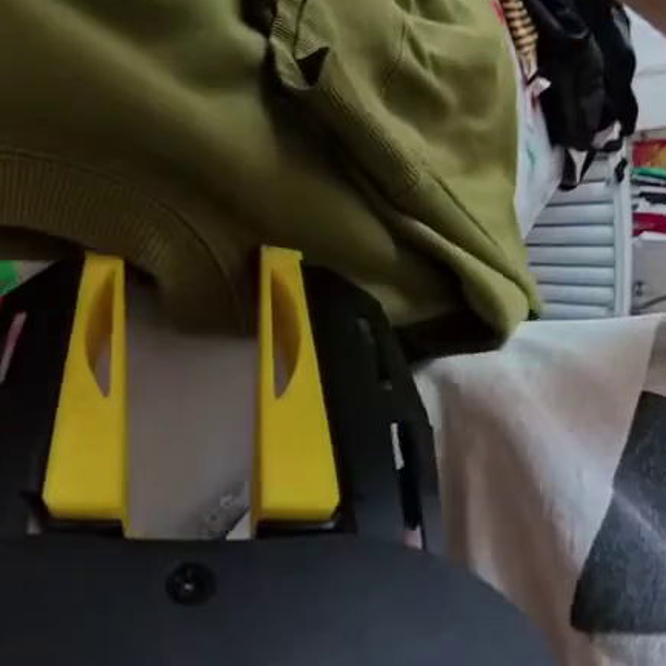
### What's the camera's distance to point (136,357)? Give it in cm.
15.6 centimeters

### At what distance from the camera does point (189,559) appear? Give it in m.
0.053 meters

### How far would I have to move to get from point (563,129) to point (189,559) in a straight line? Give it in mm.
789 millimeters

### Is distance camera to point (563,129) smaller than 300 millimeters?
No

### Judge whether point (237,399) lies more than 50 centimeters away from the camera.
No

